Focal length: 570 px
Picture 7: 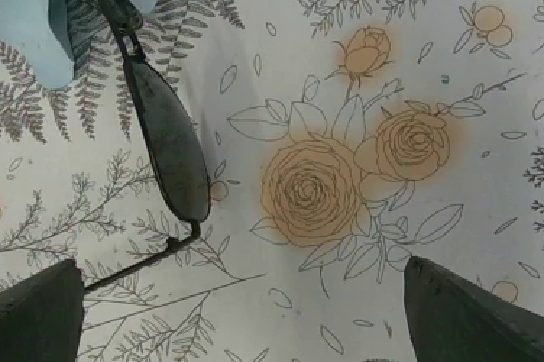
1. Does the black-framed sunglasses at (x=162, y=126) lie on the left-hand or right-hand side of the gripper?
Left for the black-framed sunglasses at (x=162, y=126).
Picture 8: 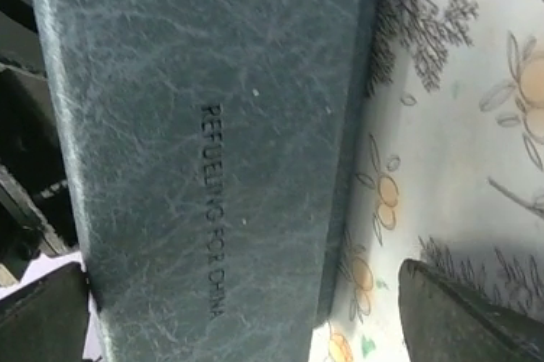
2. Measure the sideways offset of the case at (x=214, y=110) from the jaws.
Just about 0.5 cm to the left.
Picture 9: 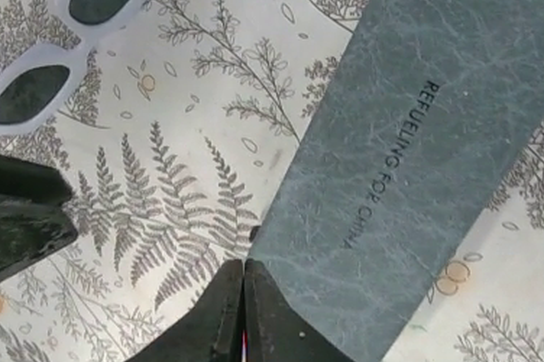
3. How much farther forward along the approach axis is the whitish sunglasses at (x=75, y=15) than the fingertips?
About 13.3 cm along the axis.
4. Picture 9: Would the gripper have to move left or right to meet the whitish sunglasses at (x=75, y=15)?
Left, no doubt.
